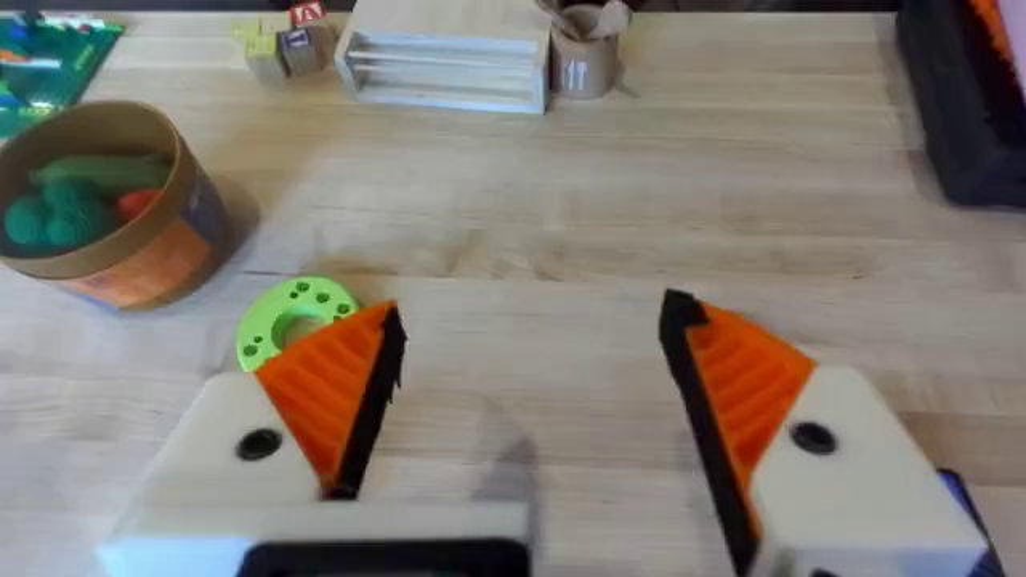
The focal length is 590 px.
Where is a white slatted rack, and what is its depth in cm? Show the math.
Location: (441, 72)
Edge pixels: (335, 57), (549, 57)
Span in pixels = 549 − 335 = 214 px
Real span ≈ 18.8 cm
Depth = focal length × real span ÷ span in pixels = 590 × 18.8 ÷ 214 = 51.8 cm
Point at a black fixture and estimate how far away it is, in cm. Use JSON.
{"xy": [962, 96], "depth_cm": 46.6}
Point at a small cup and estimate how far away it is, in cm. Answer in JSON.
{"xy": [581, 47], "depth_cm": 50.8}
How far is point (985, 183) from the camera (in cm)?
45.2
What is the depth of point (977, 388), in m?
0.410
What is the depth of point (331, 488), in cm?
11.3
